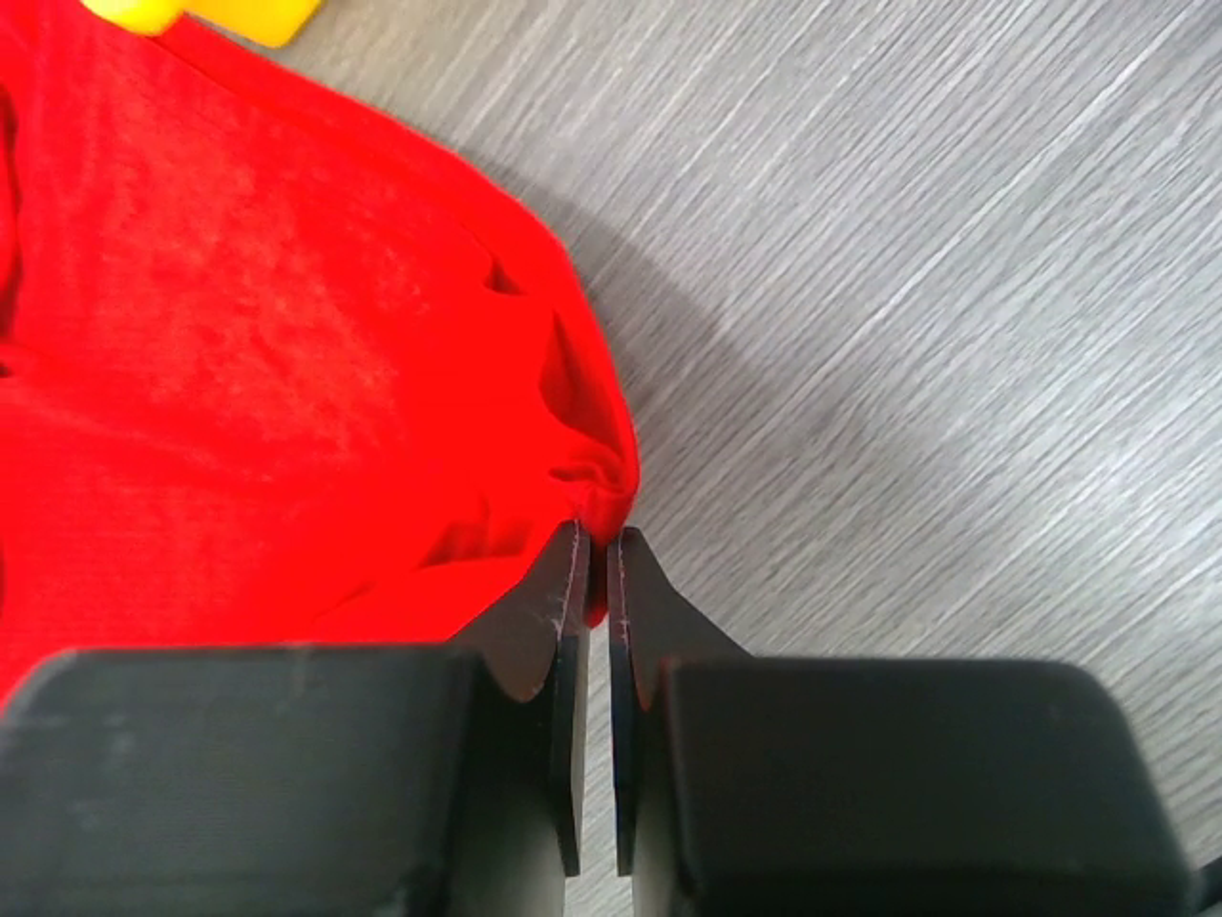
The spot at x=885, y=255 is 0 mm above the table.
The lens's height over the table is 213 mm.
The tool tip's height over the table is 75 mm.
